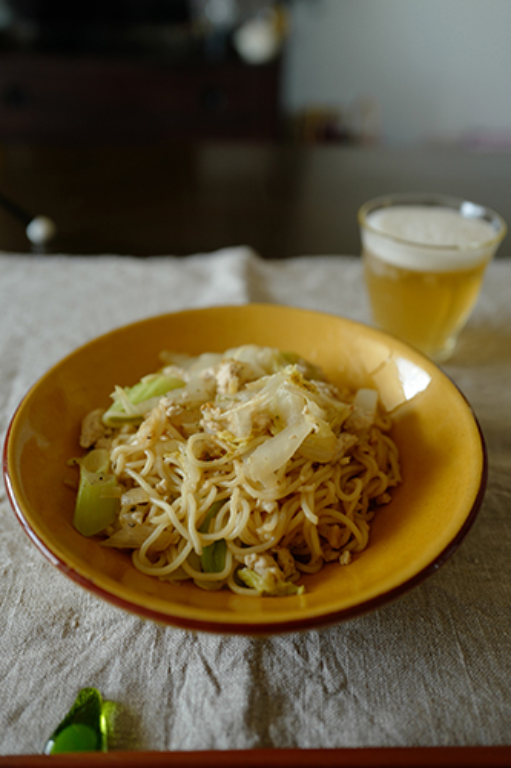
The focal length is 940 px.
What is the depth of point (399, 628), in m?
0.39
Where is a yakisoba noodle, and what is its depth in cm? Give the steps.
Position in the image: (244, 469)
Edges: (109, 469), (398, 469)
Span in the image = 398 - 109 = 289 px
Real span ≈ 12.7 cm
Depth = focal length · real span / span in the image = 940 · 12.7 / 289 = 41.3 cm
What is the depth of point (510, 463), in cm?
47.8
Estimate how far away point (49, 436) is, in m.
0.43
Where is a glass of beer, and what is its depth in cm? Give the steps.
Position in the image: (427, 264)
Edges: (421, 349), (431, 195)
Span in the image = √((431 - 421)² + (349 - 195)²) = 154 px
Real span ≈ 9.0 cm
Depth = focal length · real span / span in the image = 940 · 9.0 / 154 = 54.9 cm
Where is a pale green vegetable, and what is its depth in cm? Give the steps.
Position in the image: (95, 493)
Edges: (92, 535), (98, 449)
Span in the image = √((98 - 92)² + (535 - 449)²) = 86 px
Real span ≈ 3.7 cm
Depth = focal length · real span / span in the image = 940 · 3.7 / 86 = 40.4 cm
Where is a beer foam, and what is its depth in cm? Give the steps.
Position in the image: (430, 234)
Edges: (362, 232), (496, 244)
Span in the image = √((496 - 362)² + (244 - 232)²) = 135 px
Real span ≈ 7.7 cm
Depth = focal length · real span / span in the image = 940 · 7.7 / 135 = 53.6 cm
